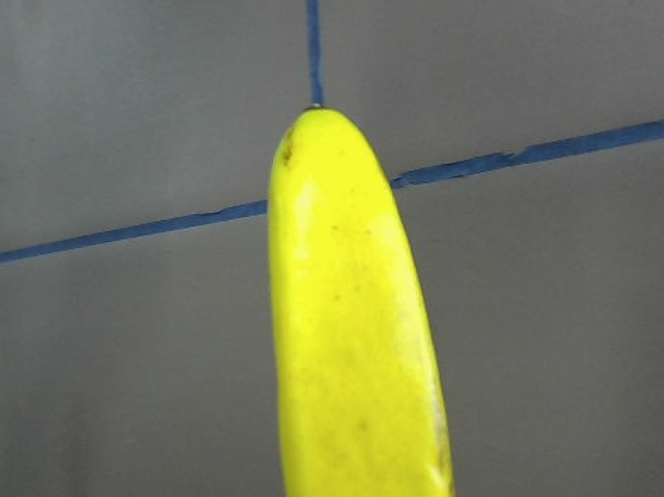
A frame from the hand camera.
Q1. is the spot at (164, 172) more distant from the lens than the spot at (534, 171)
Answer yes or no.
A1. yes

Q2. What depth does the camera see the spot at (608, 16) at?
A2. Maybe 14.6 inches.

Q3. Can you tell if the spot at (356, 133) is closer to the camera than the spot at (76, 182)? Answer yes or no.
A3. yes

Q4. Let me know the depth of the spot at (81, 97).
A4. The camera is 23.5 inches from the spot at (81, 97).

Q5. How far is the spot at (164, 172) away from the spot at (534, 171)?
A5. I get 11.7 inches.

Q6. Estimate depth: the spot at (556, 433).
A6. Depth: 13.8 inches.

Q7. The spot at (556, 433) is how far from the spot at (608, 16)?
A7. Around 9.2 inches.

